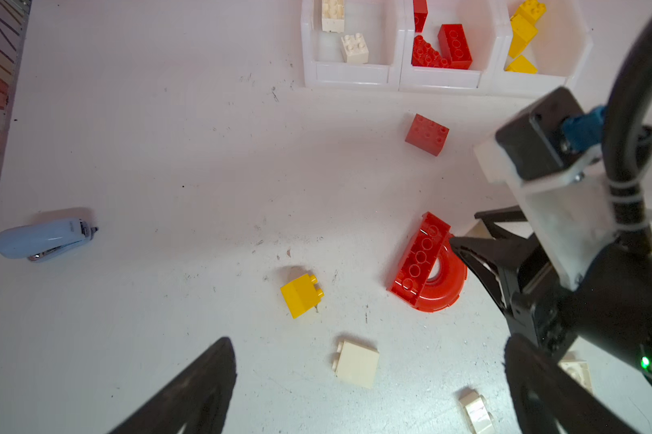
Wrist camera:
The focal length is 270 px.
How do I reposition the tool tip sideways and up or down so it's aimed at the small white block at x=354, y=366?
To line the gripper up with the small white block at x=354, y=366, it should move 11 mm to the left and 172 mm down.
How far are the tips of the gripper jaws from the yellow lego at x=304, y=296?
The separation between the fingertips and the yellow lego at x=304, y=296 measures 192 mm.
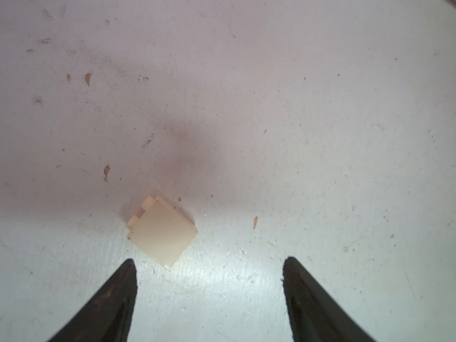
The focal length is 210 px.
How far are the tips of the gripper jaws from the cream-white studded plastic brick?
The separation between the fingertips and the cream-white studded plastic brick measures 59 mm.
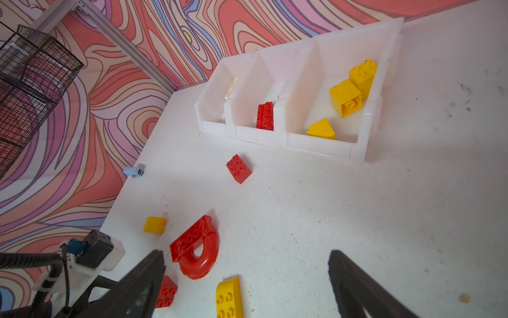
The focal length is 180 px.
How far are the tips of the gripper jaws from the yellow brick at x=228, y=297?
The separation between the fingertips and the yellow brick at x=228, y=297 measures 206 mm.
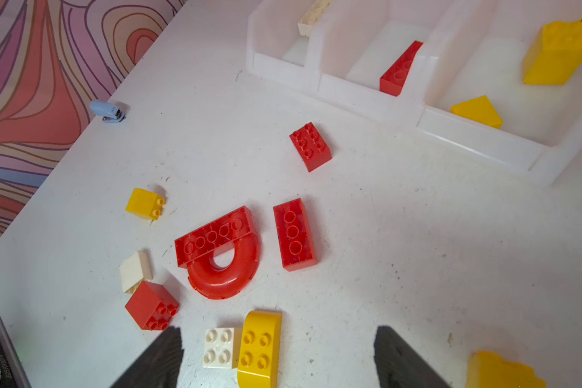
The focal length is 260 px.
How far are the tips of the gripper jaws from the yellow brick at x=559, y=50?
The separation between the fingertips and the yellow brick at x=559, y=50 measures 335 mm.
